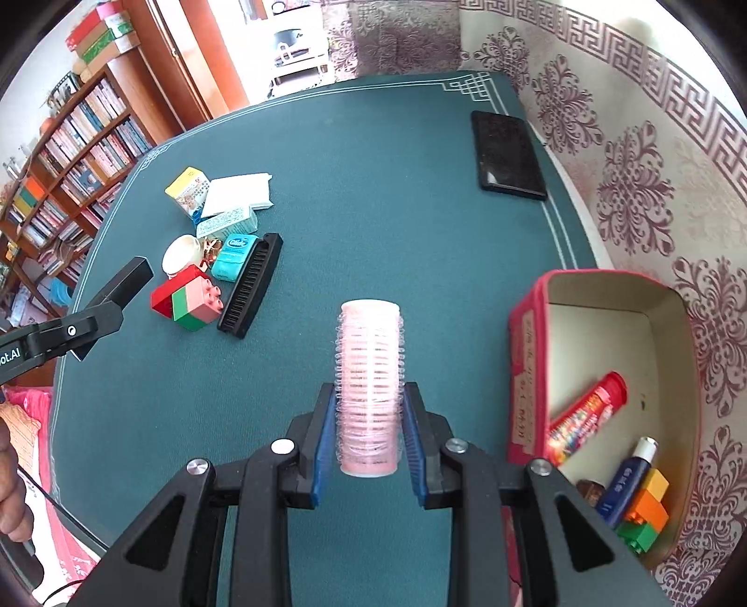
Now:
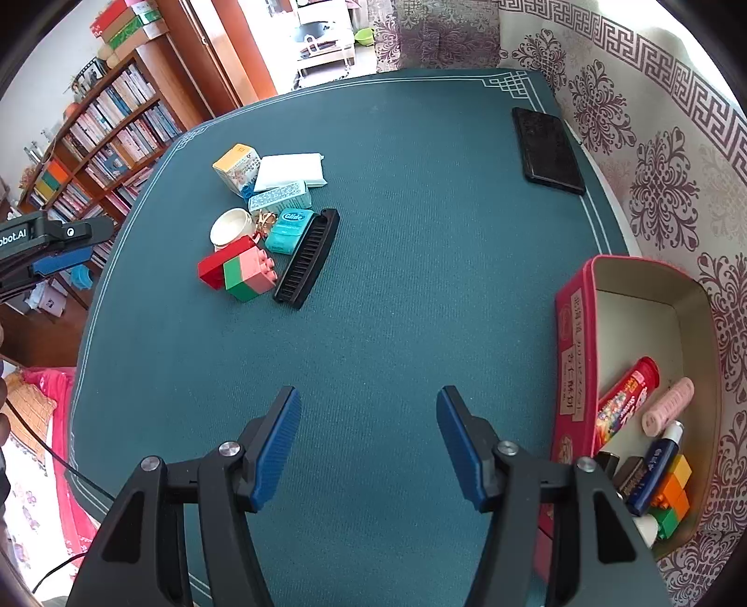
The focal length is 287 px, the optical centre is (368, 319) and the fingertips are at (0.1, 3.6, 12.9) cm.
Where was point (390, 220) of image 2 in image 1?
[336, 240]
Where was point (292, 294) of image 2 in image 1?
[234, 325]
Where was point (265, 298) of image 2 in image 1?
[212, 327]
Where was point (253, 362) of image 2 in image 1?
[203, 392]
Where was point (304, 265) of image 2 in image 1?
[246, 294]
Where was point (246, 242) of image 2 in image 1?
[192, 271]
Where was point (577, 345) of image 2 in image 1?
[528, 372]
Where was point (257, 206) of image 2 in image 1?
[203, 233]
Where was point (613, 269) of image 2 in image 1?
[572, 283]
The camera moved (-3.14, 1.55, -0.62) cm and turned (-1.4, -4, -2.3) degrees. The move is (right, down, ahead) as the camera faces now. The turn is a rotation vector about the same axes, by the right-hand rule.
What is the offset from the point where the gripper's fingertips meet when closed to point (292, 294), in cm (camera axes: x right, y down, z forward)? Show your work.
Same point in image 1: (234, 325)
Lens distortion: too large to triangulate
Depth by eye ≈ 23.8 cm
Right of the camera ≈ -6.5 cm
Down from the camera ≈ -2.1 cm
Offset = (right, down, depth) - fingertips = (-6.5, -2.1, 23.8) - (0.1, 3.6, 12.9) = (-6.6, -5.7, 10.9) cm
If I closed now, would that point be between the fingertips? no
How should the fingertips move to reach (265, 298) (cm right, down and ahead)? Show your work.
Same point in image 1: (212, 327)
Lens distortion: too large to triangulate
Depth by eye ≈ 25.6 cm
Right of the camera ≈ -9.6 cm
Down from the camera ≈ -2.0 cm
Offset = (right, down, depth) - fingertips = (-9.6, -2.0, 25.6) - (0.1, 3.6, 12.9) = (-9.7, -5.6, 12.7) cm
If I closed now, would that point be between the fingertips? no
